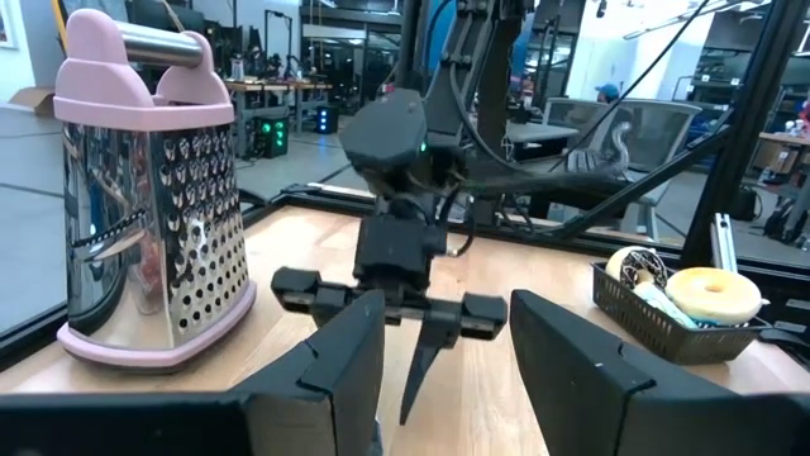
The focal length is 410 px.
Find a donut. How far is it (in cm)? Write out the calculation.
Pixel: (637, 266)
Endpoints: (606, 267), (665, 267)
Span in pixels = 665 - 606 = 59 px
Physical span ≈ 7.1 cm
Distance = focal length · physical span / span in pixels = 410 · 7.1 / 59 = 49.3 cm
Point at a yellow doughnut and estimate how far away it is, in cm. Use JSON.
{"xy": [710, 291], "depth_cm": 43.6}
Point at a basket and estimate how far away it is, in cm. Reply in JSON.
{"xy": [685, 346], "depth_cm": 41.2}
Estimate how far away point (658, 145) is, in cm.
162.5
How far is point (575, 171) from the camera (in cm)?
89.5
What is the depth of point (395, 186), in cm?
31.2
